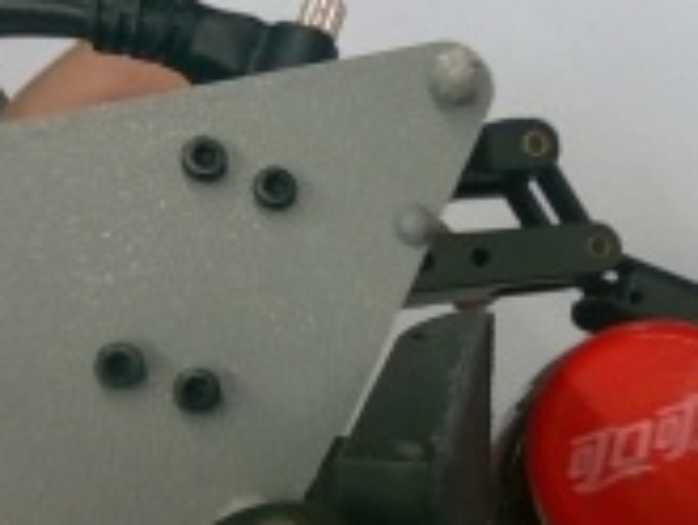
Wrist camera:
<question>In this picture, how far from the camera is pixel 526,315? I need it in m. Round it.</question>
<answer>~0.31m.</answer>
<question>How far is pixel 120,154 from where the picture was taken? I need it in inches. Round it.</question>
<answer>~5in.</answer>
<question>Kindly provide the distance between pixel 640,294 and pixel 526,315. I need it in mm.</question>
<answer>~141mm.</answer>
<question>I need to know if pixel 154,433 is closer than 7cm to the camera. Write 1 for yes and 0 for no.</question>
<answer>0</answer>
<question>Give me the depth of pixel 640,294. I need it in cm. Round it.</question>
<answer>~17cm.</answer>
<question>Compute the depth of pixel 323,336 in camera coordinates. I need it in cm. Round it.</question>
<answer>~12cm.</answer>
